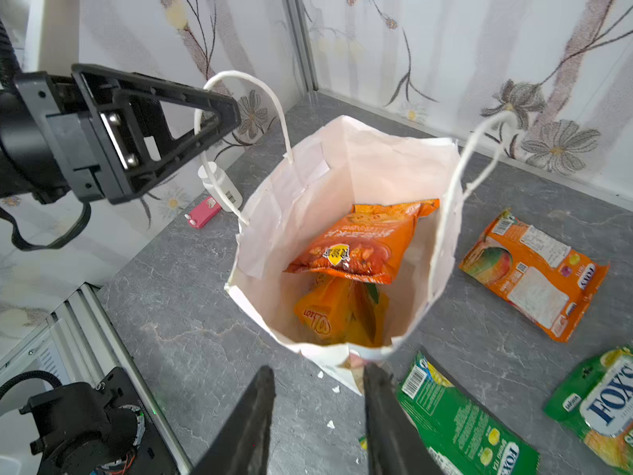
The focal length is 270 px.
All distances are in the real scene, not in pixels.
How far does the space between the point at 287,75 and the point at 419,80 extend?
1.128ft

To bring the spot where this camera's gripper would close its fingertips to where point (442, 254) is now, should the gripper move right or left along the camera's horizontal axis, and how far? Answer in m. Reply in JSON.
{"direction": "right", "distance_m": 0.089}

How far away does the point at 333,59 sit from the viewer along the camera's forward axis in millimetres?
675

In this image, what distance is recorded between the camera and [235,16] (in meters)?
0.549

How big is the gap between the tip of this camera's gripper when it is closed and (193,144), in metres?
0.148

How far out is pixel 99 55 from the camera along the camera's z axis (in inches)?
16.81

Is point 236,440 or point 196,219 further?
point 196,219

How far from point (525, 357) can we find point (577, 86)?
39.2 centimetres

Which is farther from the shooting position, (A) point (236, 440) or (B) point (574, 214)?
(B) point (574, 214)

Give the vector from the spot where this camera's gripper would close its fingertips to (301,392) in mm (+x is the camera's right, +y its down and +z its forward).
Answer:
(-21, 168, 313)

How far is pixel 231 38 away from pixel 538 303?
2.362ft

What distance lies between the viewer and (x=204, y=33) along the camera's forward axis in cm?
52.3

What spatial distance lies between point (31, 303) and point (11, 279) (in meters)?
0.065

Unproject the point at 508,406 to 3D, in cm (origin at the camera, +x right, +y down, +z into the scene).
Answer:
(24.8, 20.5, 35.5)

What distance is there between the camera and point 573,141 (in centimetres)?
45.9

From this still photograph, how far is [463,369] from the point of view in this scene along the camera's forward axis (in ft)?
1.256

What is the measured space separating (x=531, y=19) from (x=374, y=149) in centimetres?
35.1

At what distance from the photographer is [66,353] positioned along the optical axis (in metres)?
0.511

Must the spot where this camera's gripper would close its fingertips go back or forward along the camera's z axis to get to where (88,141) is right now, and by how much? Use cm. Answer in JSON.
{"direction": "forward", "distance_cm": 5.0}

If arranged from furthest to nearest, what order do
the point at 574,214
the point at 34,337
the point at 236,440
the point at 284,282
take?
the point at 34,337 > the point at 574,214 > the point at 284,282 > the point at 236,440

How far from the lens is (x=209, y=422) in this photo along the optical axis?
16.33 inches

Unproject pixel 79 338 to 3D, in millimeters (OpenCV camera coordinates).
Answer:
(-455, 180, 522)

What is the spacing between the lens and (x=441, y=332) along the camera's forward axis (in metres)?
0.409

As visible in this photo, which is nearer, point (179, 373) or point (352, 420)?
point (352, 420)

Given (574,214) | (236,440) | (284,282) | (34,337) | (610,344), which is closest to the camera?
(236,440)

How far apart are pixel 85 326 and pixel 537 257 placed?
80.2cm

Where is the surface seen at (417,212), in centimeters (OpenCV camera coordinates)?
(11.2, -2.6, 29.5)
